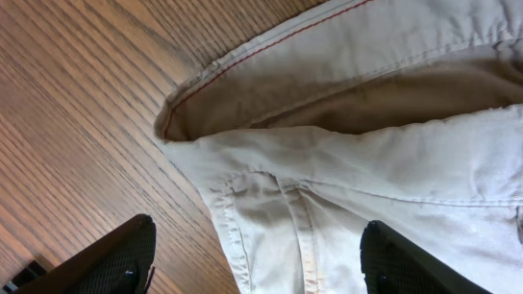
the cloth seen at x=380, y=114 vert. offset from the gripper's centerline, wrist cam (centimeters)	1.0 up
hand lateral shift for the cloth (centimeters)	5.8 right
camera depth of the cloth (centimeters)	14.8
